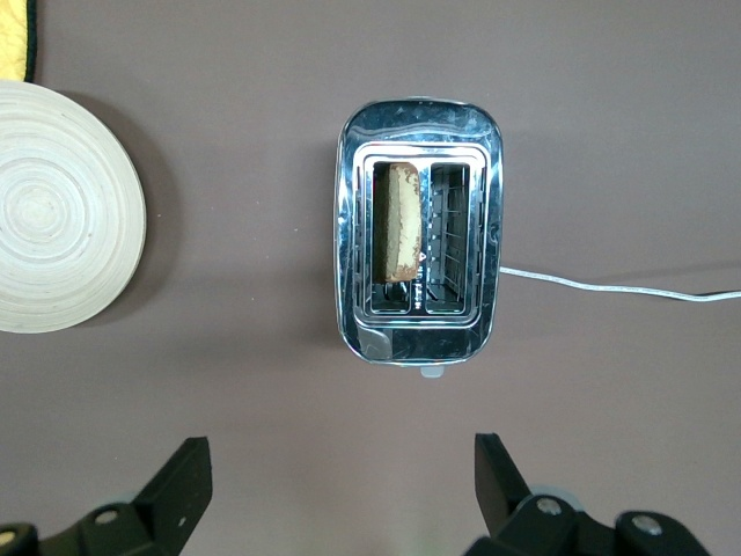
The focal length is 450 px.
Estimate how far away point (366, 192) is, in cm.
40.3
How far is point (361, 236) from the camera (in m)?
0.41
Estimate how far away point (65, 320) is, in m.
0.57
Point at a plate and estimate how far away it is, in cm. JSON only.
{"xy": [73, 213], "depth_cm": 53.7}
